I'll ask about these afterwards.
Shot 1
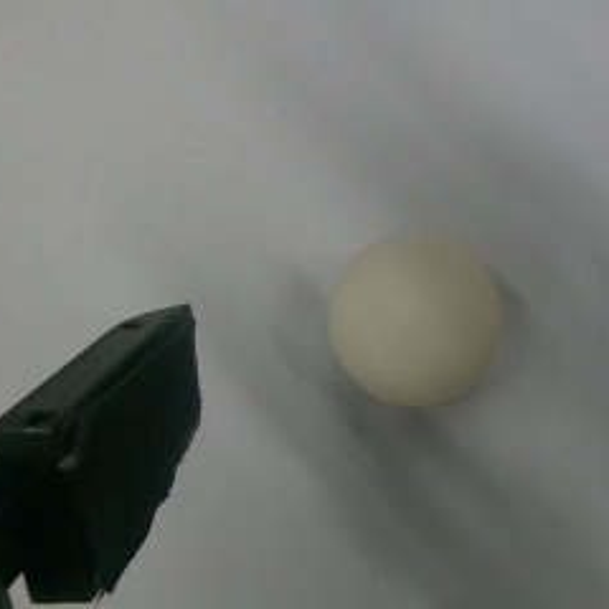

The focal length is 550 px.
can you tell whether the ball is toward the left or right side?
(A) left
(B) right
B
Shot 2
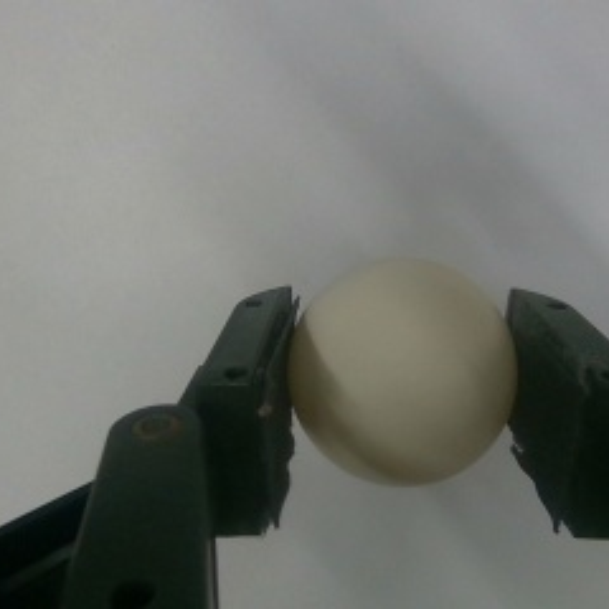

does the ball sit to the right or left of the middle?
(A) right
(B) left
A
